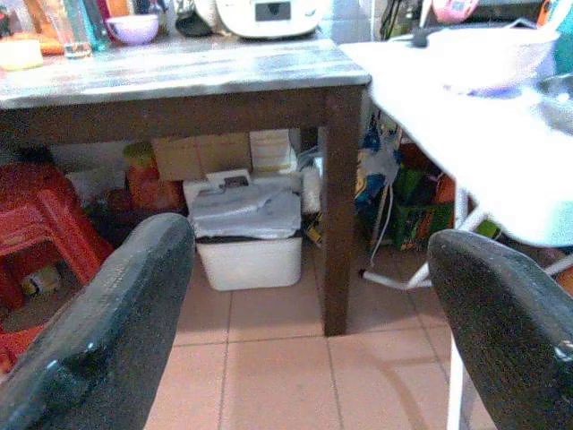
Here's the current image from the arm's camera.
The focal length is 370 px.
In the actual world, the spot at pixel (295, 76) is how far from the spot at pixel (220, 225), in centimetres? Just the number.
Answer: 55
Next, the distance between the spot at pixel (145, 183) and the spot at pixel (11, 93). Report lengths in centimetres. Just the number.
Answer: 63
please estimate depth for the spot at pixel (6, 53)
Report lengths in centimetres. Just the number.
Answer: 73
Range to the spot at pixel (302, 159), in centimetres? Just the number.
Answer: 125
